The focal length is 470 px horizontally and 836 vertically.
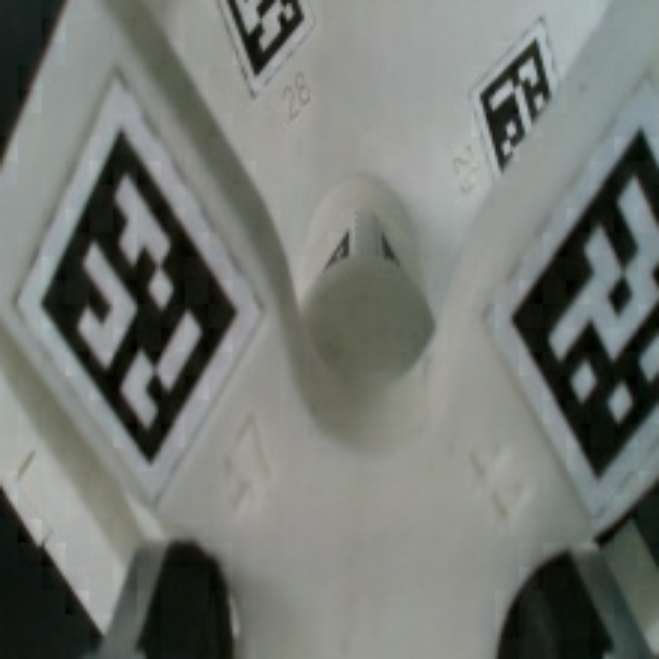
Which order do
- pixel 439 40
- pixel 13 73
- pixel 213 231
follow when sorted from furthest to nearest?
pixel 13 73 > pixel 439 40 > pixel 213 231

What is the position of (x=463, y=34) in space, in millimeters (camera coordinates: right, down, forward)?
(37, -46, 130)

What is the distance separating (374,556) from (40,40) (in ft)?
0.55

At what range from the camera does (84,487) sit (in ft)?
0.57

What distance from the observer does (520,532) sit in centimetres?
6.0

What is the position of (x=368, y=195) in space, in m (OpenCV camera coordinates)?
(0.011, -0.021, 0.132)

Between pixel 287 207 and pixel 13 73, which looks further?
pixel 13 73

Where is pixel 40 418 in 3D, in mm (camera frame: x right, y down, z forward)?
(-101, 18, 166)

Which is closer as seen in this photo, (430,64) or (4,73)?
(430,64)

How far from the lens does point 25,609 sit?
0.707ft

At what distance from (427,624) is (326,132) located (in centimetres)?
9.3

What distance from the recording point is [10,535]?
20.8cm

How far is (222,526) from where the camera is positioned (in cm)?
6.1

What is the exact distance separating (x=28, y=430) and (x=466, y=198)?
0.15 m

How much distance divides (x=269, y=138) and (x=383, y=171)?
0.03 meters

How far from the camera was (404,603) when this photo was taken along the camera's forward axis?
0.06m

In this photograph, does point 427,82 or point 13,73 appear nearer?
point 427,82

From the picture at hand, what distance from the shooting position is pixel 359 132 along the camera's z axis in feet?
0.45

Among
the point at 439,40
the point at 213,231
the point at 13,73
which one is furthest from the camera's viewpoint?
the point at 13,73

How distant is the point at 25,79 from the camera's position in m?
0.17

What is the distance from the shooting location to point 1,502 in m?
0.21

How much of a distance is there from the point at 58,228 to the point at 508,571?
0.193 feet

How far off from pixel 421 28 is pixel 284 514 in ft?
0.32
